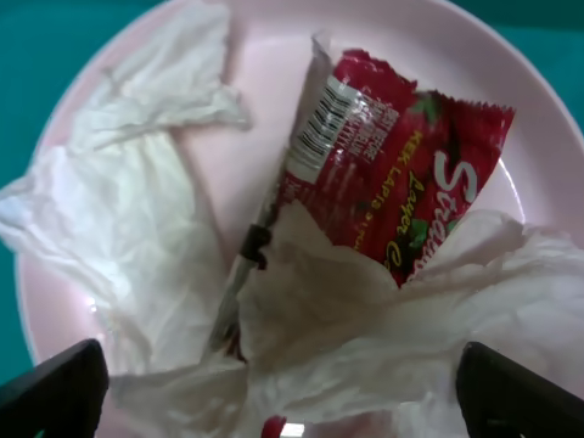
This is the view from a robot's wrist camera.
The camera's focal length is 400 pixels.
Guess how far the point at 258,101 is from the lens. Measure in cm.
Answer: roughly 13.4 centimeters
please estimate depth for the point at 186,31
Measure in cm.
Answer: roughly 12.5 centimeters
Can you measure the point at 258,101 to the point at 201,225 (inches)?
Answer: roughly 1.9 inches
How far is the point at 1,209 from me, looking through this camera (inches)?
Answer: roughly 5.1 inches
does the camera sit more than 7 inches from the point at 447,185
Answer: no
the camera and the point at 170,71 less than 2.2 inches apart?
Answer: no
